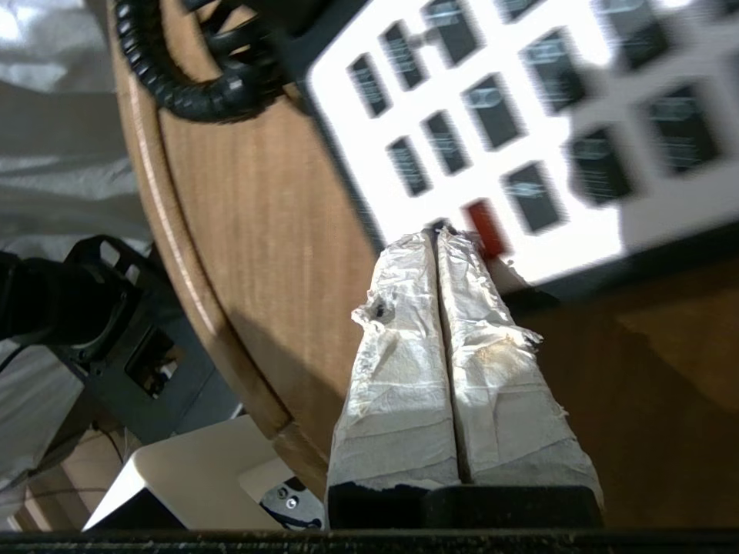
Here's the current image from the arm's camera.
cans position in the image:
Not found.
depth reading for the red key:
115mm.
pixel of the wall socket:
Wall socket not found.
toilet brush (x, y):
Not in frame.
